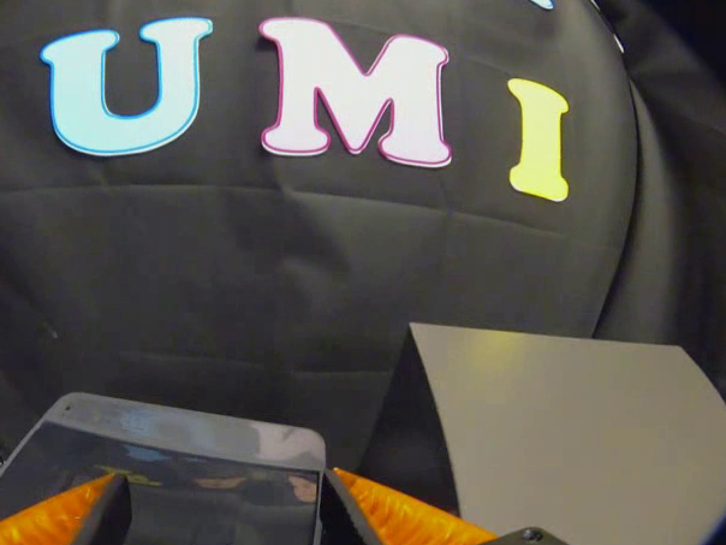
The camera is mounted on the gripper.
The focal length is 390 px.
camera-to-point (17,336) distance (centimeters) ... 62
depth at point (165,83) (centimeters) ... 56
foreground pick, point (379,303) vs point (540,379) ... point (540,379)
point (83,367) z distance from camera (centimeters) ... 68
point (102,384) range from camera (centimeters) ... 71
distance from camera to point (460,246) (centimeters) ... 78
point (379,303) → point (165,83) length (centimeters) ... 62
